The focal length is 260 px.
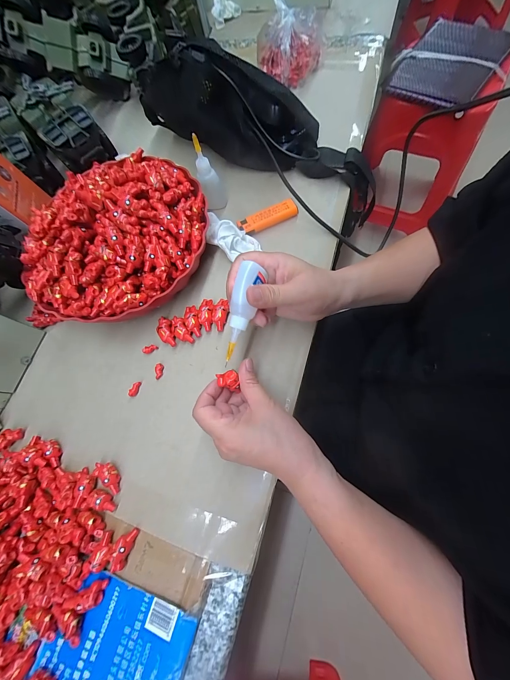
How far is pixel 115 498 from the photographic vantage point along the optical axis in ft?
0.89

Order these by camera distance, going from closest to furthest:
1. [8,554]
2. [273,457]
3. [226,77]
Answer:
[273,457], [8,554], [226,77]

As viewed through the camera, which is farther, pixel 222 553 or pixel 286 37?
pixel 286 37

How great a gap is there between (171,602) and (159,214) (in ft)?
1.26

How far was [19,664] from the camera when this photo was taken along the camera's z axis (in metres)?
0.23

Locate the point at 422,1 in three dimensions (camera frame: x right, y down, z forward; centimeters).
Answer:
(96.4, -195.4, 150.6)

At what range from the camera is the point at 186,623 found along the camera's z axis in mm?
229

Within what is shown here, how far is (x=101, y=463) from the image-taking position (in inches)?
11.15

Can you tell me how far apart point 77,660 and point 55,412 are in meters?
0.23

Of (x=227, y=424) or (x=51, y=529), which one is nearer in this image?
(x=227, y=424)

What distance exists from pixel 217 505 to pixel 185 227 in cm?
29.8

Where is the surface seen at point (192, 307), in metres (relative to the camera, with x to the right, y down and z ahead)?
(-0.077, -0.039, 0.318)

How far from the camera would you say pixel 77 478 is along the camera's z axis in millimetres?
273

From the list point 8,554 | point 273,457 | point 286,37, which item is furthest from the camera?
point 286,37

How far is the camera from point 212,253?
0.34m

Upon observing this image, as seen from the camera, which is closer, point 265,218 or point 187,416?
point 187,416

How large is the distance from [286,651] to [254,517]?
0.96 m

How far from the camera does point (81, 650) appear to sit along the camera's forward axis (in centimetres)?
23.6

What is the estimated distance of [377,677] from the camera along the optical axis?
2.444 feet

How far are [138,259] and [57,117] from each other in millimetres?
301

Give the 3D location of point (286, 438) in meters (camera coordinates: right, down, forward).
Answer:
(0.027, 0.084, 0.217)

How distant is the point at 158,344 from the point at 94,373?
90 mm

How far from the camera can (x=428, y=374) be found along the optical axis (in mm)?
209
